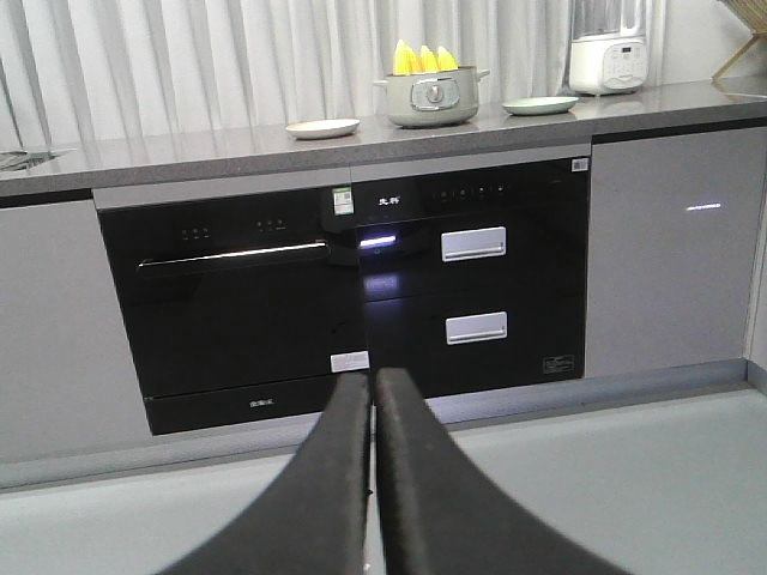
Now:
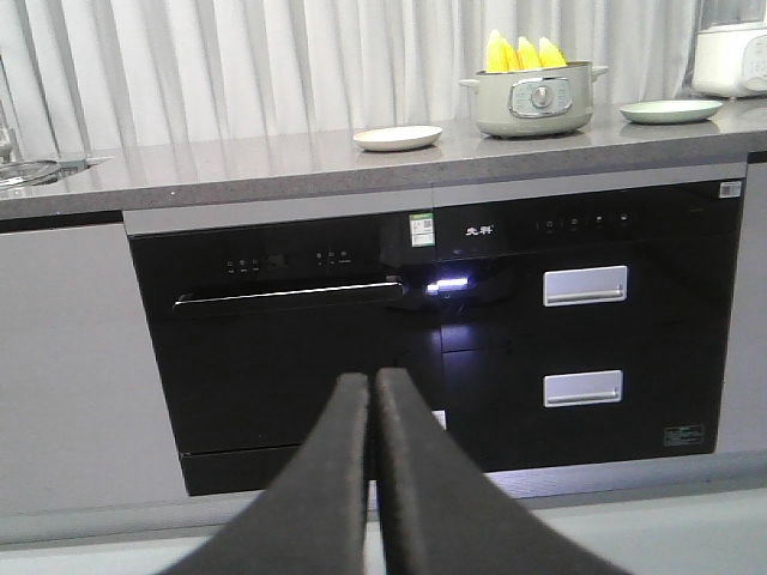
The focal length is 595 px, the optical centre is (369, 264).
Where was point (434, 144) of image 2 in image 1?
[353, 133]
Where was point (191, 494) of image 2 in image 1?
[154, 433]
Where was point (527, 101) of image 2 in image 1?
[424, 97]
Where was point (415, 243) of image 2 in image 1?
[337, 212]
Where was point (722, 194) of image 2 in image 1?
[574, 168]
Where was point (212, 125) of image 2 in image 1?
[163, 121]
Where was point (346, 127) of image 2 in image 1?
[283, 122]
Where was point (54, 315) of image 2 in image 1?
[33, 279]
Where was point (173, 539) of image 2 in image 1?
[139, 477]
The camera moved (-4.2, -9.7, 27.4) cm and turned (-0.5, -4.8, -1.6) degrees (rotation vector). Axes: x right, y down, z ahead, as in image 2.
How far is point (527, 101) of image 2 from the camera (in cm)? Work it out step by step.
Same point in image 1: (424, 97)
Lens distortion: small
Corrected for the turn = (424, 97) rotated by (0.5, 4.8, 1.6) degrees = (480, 92)
Disparity in x = 480 − 527 = -47 px
Pixels from centre = 480 − 369 = 111 px
Depth = (focal length × move right − pixels from centre × move ahead) ÷ disparity = (595 × (-4.2) − 111 × 27.4) ÷ (-47) = (-2499 − 3041.4) ÷ (-47) = -5540.4 ÷ (-47) = 117.9 cm
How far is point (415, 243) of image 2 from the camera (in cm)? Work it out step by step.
Same point in image 1: (337, 212)
Lens distortion: small
Corrected for the turn = (337, 212) rotated by (0.5, 4.8, 1.6) degrees = (388, 207)
Disparity in y = 207 − 243 = -36 px
Pixels from centre = 207 − 264 = -57 px
Depth = (focal length × move down − pixels from centre × move ahead) ÷ disparity = (595 × (-9.7) − (-57) × 27.4) ÷ (-36) = (-5771.5 − (-1561.8)) ÷ (-36) = -4209.7 ÷ (-36) = 116.9 cm
